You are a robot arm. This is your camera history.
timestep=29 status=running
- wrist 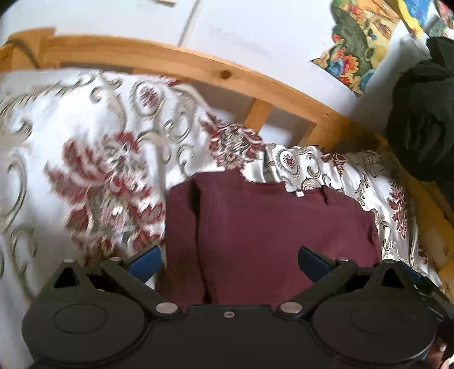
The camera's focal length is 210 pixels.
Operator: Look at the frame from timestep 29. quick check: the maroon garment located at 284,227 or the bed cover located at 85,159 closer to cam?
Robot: the bed cover
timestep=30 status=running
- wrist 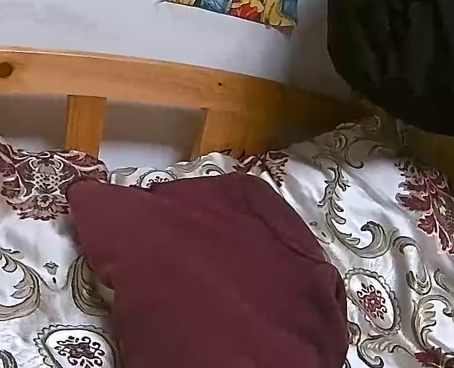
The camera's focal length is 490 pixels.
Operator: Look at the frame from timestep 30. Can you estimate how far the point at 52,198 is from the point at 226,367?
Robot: 0.297 meters
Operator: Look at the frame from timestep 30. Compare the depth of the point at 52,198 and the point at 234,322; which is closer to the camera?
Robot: the point at 234,322
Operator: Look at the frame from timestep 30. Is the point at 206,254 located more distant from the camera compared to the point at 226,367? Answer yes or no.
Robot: yes
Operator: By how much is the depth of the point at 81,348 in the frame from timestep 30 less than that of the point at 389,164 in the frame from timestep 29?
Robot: 0.152 meters
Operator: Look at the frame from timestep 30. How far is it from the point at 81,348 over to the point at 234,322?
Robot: 0.126 meters
